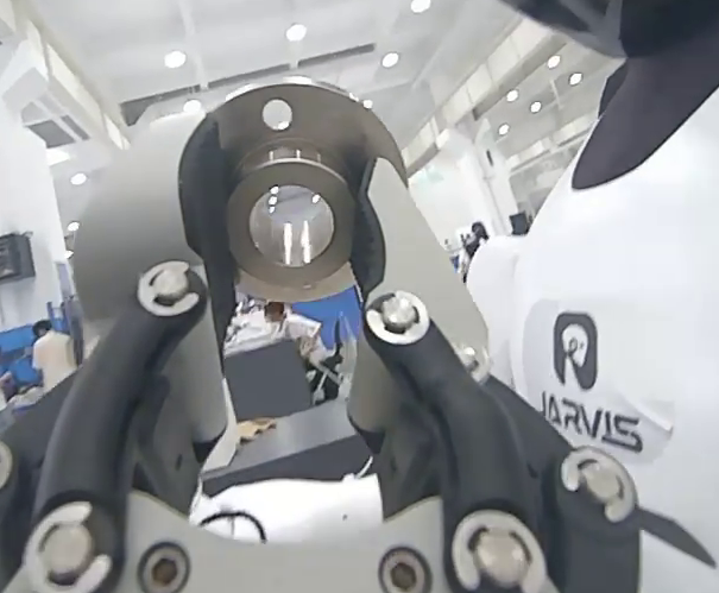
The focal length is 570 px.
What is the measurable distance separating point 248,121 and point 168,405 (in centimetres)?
6.5

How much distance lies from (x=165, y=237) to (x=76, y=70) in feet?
24.15

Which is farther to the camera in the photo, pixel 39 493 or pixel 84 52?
pixel 84 52

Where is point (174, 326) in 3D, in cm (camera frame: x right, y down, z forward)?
(-2.8, 0.5, 8.6)

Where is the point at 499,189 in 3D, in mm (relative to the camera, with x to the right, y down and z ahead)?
(2043, -1554, 8462)

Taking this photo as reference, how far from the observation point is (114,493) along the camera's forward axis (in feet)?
0.23

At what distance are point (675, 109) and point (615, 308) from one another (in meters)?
0.10

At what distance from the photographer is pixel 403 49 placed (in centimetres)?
769.8

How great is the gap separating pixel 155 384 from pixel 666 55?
0.31m

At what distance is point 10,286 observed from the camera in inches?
221.77

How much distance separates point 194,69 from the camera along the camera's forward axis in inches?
267.74

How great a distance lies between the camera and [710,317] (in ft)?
0.69

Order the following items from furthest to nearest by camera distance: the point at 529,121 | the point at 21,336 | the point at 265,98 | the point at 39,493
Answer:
the point at 529,121
the point at 21,336
the point at 265,98
the point at 39,493

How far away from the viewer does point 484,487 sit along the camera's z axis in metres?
0.07

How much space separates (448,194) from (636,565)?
8690 millimetres

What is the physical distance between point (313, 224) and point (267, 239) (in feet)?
0.04

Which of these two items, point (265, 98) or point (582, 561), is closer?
point (582, 561)

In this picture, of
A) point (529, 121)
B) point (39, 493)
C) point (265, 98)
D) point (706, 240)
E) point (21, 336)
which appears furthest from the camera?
point (529, 121)

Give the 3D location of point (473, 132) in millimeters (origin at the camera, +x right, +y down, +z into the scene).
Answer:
(1713, -2414, 8432)

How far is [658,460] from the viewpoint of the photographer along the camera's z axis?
0.739ft

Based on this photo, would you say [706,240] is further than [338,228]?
Yes

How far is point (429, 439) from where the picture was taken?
8.4 cm

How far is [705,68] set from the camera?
0.840ft
